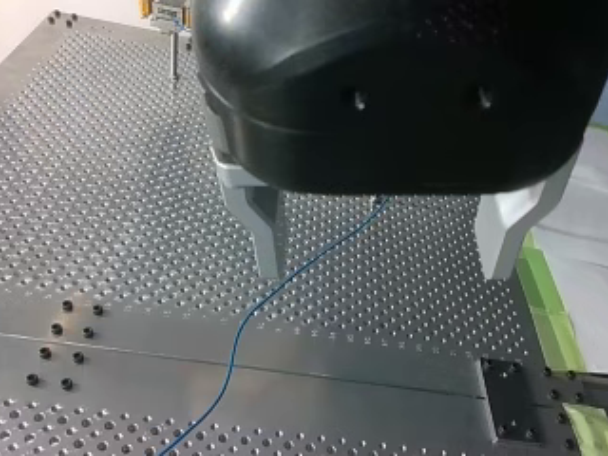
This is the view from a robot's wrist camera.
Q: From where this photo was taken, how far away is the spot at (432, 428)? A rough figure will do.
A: 57cm
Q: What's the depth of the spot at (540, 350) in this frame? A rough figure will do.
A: 67cm
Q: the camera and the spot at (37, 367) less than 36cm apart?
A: no
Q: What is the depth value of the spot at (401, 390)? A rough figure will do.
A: 59cm
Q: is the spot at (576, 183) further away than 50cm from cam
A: yes
